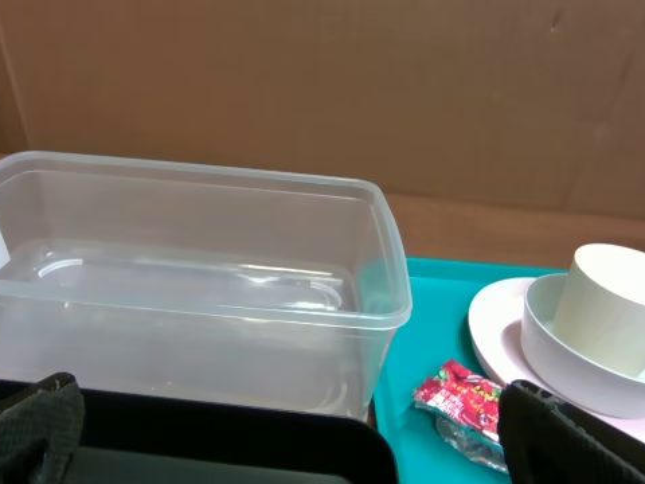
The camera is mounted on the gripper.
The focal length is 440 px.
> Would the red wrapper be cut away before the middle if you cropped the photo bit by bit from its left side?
No
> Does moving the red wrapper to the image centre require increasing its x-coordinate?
No
